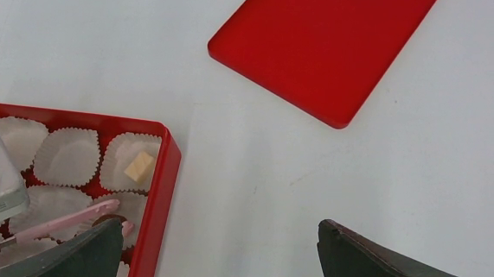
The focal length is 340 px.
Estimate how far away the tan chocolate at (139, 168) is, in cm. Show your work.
True span: about 3.3 cm
Opposite edges: (131, 178), (151, 155)
Span in pixels = sqrt((151 - 131)^2 + (178 - 155)^2) = 30 px
Depth = focal length * true span / span in pixels = 340 * 3.3 / 30 = 37.4 cm
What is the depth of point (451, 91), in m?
0.376
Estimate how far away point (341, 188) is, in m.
0.358
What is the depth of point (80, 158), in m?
0.378
